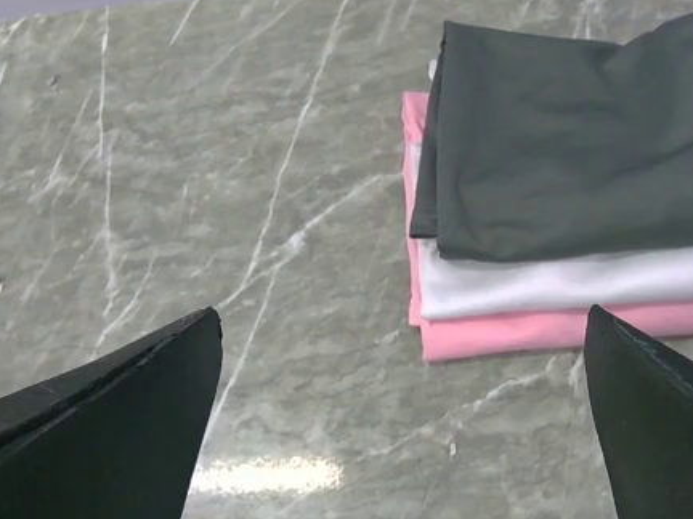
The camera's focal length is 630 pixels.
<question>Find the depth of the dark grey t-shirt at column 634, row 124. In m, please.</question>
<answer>Approximately 0.396 meters.</answer>
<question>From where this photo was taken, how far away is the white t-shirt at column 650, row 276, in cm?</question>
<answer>Approximately 35.9 centimeters.</answer>
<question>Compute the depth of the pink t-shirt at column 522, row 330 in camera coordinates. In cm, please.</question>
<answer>Approximately 38.6 centimeters.</answer>
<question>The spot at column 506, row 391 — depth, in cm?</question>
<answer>Approximately 39.2 centimeters.</answer>
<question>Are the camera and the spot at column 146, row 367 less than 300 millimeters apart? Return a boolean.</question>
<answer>True</answer>
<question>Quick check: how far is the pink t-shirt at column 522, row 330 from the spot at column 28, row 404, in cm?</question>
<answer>Approximately 33.0 centimeters.</answer>
